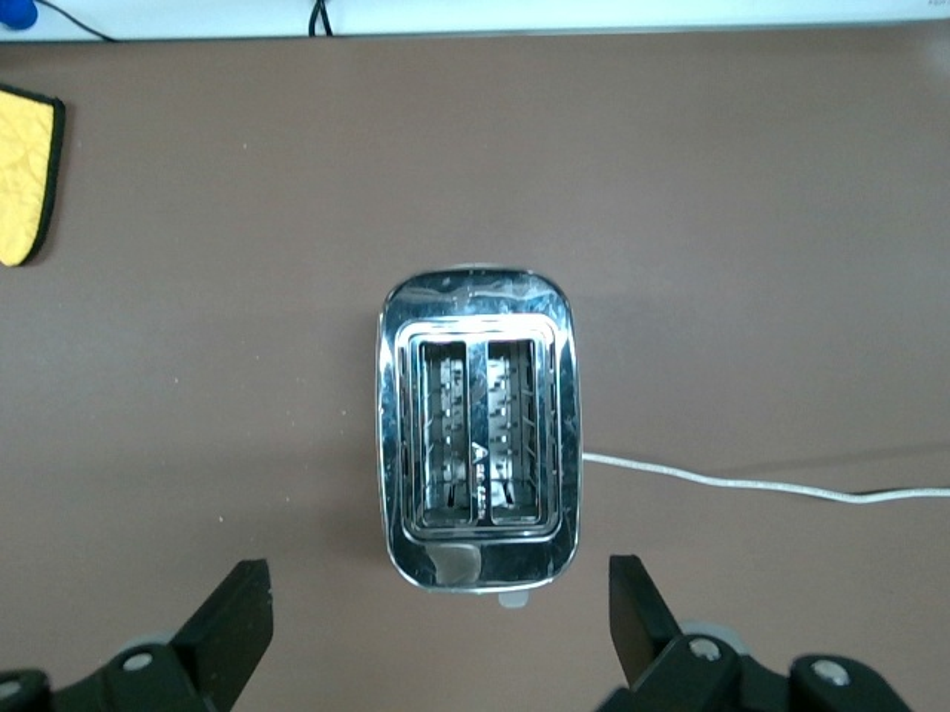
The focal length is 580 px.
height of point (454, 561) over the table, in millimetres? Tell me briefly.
It's 179 mm up.
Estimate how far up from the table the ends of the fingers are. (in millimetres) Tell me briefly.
The drop is 451 mm.
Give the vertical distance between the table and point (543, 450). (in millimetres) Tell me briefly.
It's 168 mm up.
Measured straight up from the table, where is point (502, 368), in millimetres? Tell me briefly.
Its height is 128 mm.
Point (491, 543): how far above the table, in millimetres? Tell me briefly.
Its height is 180 mm.
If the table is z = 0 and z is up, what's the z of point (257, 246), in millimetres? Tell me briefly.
Its height is 0 mm.
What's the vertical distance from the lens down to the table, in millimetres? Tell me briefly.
The camera is at 616 mm.
